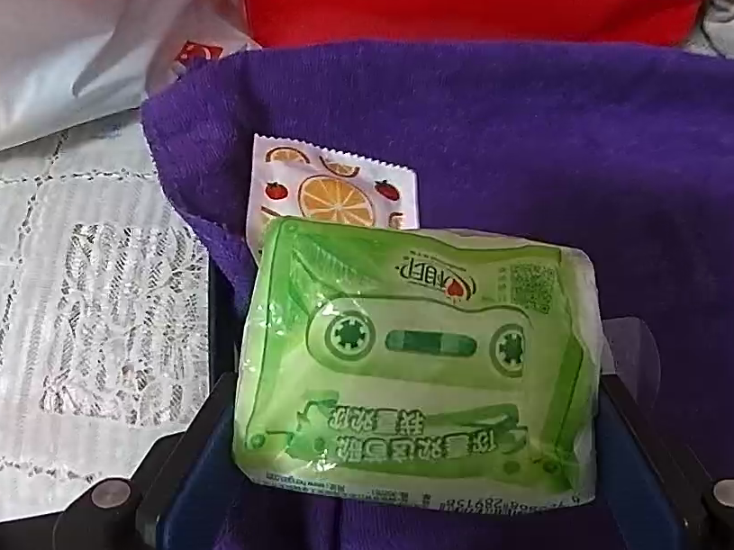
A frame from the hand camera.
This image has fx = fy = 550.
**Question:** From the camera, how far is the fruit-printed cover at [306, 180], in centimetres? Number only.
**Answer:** 18.8

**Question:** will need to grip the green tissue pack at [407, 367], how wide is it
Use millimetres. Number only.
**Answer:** 69

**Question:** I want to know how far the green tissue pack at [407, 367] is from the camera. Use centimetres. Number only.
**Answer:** 9.9

